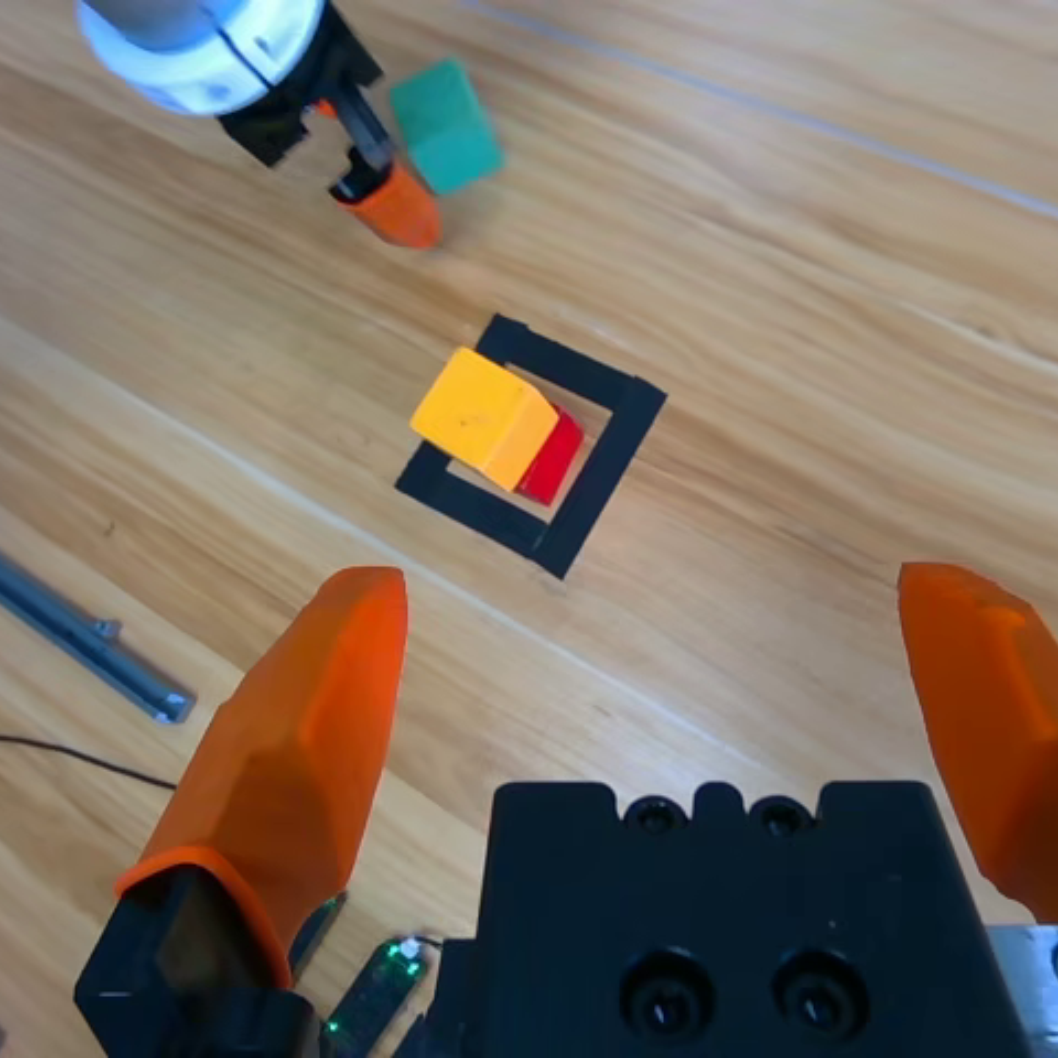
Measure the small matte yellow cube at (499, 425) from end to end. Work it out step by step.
Physical span: about 5.0 cm
Endpoints: (434, 382), (537, 451)
Span in the image = sqrt((537 - 434)^2 + (451 - 382)^2) = 124 px
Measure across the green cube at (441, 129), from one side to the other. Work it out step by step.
Physical span: about 4.1 cm
Endpoints: (408, 147), (483, 109)
Span in the image = sqrt((483 - 408)^2 + (147 - 109)^2) = 84 px
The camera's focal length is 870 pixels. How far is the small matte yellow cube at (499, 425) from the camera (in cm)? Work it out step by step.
Depth = focal length * physical span / span in the image = 870 * 5.0 / 124 = 35.1 cm
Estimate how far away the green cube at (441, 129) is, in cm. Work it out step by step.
Depth = focal length * physical span / span in the image = 870 * 4.1 / 84 = 42.5 cm
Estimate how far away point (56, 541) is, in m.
0.469
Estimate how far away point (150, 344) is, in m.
0.481
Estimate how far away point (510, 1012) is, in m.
0.066
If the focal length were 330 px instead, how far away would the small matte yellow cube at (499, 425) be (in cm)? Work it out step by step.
Depth = focal length * physical span / span in the image = 330 * 5.0 / 124 = 13.3 cm
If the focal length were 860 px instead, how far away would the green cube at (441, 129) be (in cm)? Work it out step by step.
Depth = focal length * physical span / span in the image = 860 * 4.1 / 84 = 42.0 cm
